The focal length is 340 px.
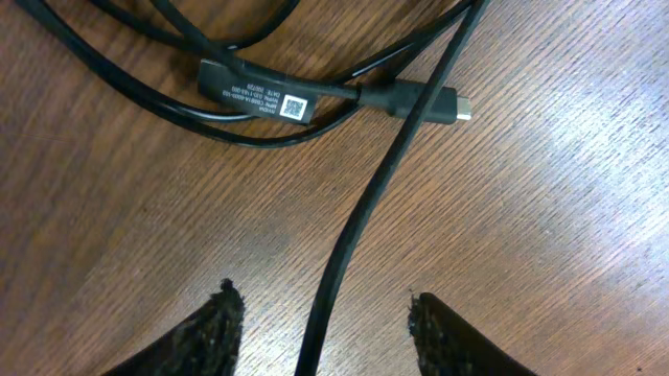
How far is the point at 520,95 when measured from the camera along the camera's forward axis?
12.3cm

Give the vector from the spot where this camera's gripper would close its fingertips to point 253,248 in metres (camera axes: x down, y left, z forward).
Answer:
(-0.011, 0.031, 0.037)

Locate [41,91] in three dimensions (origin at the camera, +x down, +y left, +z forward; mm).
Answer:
(-31, 93, 106)

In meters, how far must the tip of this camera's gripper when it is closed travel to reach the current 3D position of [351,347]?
0.071

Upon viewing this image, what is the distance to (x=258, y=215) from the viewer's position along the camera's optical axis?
12.8cm

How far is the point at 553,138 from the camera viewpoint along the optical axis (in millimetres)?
130

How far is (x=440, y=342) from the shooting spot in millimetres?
83

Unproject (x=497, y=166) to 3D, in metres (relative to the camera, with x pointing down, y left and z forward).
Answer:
(-0.009, -0.063, 0.131)

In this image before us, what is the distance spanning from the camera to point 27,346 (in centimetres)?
13.6

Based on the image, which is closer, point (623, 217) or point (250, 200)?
point (250, 200)

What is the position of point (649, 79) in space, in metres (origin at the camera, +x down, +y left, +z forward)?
(-0.041, -0.118, 0.126)

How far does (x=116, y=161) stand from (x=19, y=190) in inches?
1.38

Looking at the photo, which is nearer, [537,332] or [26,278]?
[26,278]

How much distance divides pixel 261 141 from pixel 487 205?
92 millimetres

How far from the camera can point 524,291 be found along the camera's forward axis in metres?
0.154

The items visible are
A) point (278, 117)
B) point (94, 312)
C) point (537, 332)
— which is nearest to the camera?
point (278, 117)

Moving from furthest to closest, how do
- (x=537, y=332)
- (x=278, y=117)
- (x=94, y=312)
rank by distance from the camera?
(x=537, y=332)
(x=94, y=312)
(x=278, y=117)

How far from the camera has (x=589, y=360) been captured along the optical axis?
175mm

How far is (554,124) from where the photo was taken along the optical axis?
0.128 m

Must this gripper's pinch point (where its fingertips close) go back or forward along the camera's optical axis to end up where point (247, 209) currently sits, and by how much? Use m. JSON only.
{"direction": "forward", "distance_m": 0.031}

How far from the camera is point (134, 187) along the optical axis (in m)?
0.119

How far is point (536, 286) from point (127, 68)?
7.28 inches

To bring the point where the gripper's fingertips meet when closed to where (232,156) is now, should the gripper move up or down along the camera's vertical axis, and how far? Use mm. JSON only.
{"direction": "up", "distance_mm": 45}

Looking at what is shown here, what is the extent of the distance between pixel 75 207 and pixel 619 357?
0.859ft

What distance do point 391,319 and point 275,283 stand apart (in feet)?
0.180

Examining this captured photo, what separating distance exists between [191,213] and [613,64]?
16.4 centimetres

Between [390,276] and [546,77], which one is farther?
[390,276]
